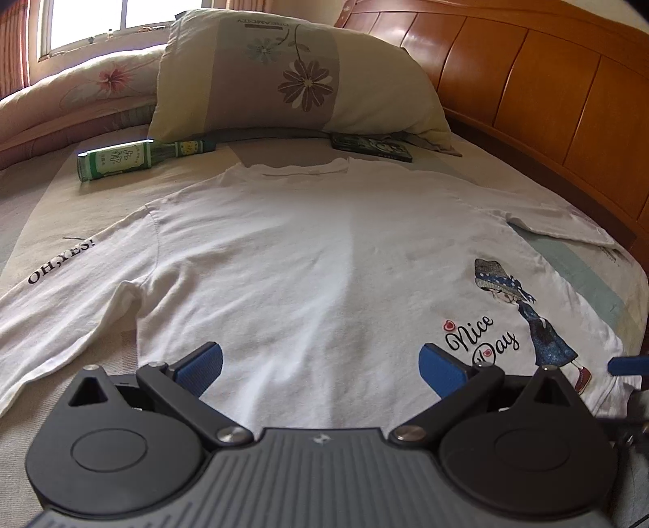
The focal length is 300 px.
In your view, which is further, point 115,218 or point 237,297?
point 115,218

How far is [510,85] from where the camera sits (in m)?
0.632

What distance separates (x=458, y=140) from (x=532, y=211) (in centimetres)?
41.9

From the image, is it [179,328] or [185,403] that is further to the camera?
[179,328]

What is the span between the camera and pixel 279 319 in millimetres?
218

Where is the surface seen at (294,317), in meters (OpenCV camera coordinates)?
(-0.020, 0.032, 0.221)

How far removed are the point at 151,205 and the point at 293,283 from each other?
0.697 ft

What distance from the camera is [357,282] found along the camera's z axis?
25.5cm

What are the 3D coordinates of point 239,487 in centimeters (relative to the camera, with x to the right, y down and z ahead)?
(-1.5, 4.0, 4.5)

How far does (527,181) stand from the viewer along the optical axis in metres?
0.598

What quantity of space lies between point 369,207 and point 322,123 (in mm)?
281

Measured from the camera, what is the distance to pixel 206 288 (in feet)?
0.767

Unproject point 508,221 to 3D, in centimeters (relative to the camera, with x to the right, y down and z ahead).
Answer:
(28.3, -8.0, 38.9)

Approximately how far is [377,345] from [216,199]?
25.6 cm

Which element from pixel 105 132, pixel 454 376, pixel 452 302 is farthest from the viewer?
pixel 105 132

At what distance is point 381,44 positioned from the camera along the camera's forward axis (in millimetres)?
548

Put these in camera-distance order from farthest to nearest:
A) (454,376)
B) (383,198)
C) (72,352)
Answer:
(383,198) → (72,352) → (454,376)

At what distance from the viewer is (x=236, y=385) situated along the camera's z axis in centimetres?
17.4

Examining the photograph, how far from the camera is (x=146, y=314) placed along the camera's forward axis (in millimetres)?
201

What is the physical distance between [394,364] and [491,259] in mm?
203

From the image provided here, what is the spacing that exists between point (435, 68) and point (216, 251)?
3.462 feet

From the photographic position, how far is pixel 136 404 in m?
0.078

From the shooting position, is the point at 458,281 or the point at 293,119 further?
the point at 293,119
